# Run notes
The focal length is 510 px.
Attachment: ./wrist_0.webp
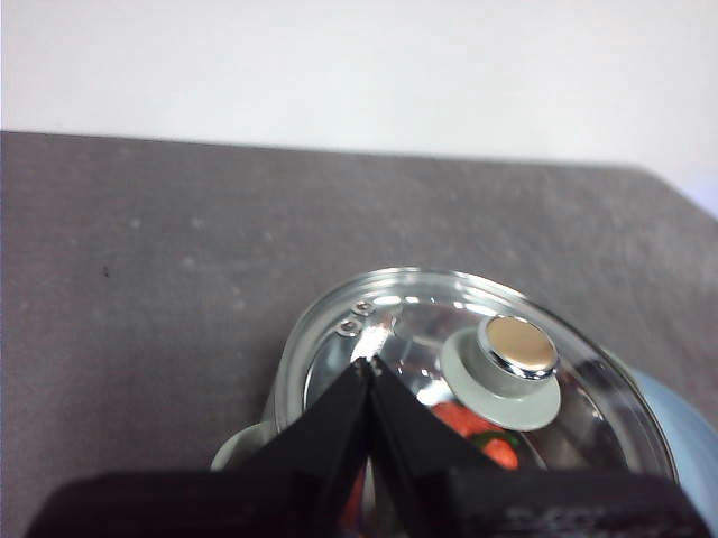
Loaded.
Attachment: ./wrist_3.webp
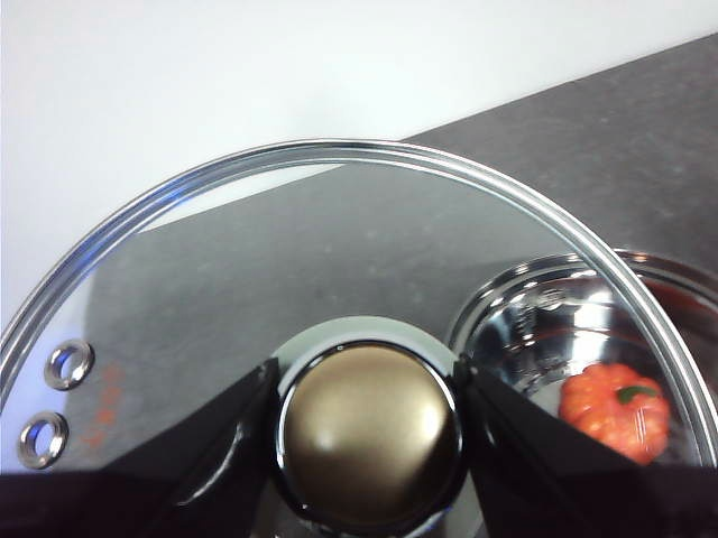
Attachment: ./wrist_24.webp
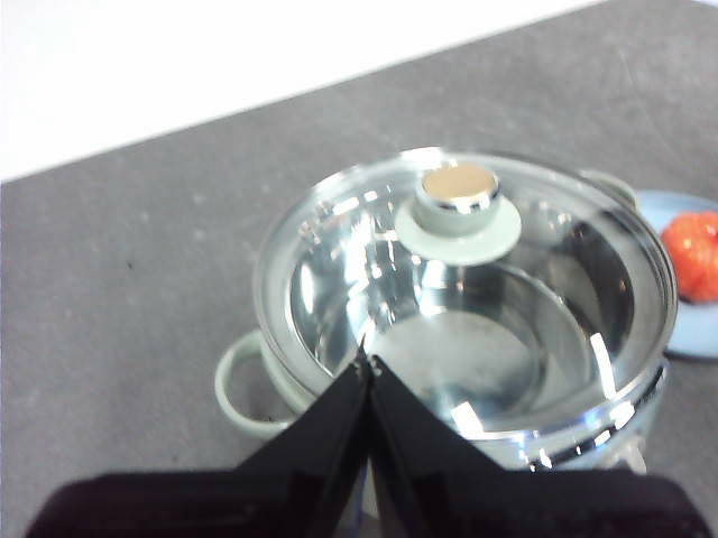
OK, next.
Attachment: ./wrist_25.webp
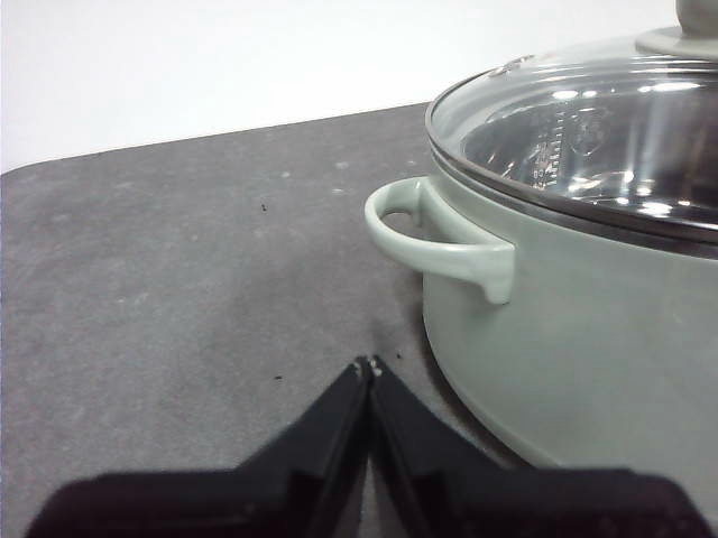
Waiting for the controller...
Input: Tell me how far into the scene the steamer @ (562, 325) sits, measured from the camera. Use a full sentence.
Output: The range from the camera to the steamer @ (562, 325) is 7.0 in.
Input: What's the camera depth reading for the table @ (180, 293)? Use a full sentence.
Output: Along the camera's viewing axis, the table @ (180, 293) is 15.8 in out.
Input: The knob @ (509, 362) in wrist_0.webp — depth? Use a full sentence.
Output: The range from the camera to the knob @ (509, 362) in wrist_0.webp is 10.2 in.
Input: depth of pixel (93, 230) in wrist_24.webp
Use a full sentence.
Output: The image puts pixel (93, 230) in wrist_24.webp at a depth of 23.6 in.
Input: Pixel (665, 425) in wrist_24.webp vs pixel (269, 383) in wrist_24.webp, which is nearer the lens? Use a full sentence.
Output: Depth-wise, of pixel (665, 425) in wrist_24.webp and pixel (269, 383) in wrist_24.webp, the nearer is pixel (665, 425) in wrist_24.webp.
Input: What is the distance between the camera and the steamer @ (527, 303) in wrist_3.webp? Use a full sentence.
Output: The estimated depth of the steamer @ (527, 303) in wrist_3.webp from the camera is 17.1 in.
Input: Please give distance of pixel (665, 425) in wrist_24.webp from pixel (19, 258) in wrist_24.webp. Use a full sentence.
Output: Measured in 3D, the distance from pixel (665, 425) in wrist_24.webp to pixel (19, 258) in wrist_24.webp is 25.6 in.
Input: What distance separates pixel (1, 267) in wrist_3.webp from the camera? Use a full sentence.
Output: From the look of it, pixel (1, 267) in wrist_3.webp is 32.3 in from the camera.
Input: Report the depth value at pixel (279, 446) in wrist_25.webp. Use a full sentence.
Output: The estimated depth of pixel (279, 446) in wrist_25.webp from the camera is 3.4 in.
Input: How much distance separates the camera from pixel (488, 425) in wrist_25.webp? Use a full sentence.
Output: From the lens, pixel (488, 425) in wrist_25.webp is about 9.3 in away.
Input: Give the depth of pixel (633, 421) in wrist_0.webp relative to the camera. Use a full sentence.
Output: Pixel (633, 421) in wrist_0.webp lies at roughly 13.0 in from the camera.
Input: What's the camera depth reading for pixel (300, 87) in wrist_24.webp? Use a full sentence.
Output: Relative to the camera, pixel (300, 87) in wrist_24.webp sits at a depth of 31.8 in.
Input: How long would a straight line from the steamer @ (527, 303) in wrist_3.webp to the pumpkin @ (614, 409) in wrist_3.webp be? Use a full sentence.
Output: The distance separating the steamer @ (527, 303) in wrist_3.webp and the pumpkin @ (614, 409) in wrist_3.webp is roughly 4.2 in.
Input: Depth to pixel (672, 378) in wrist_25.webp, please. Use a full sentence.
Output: The range from the camera to pixel (672, 378) in wrist_25.webp is 6.4 in.
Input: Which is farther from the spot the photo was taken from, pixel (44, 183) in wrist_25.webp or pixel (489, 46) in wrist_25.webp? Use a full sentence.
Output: Between pixel (489, 46) in wrist_25.webp and pixel (44, 183) in wrist_25.webp, the one that lies farther from the camera is pixel (489, 46) in wrist_25.webp.
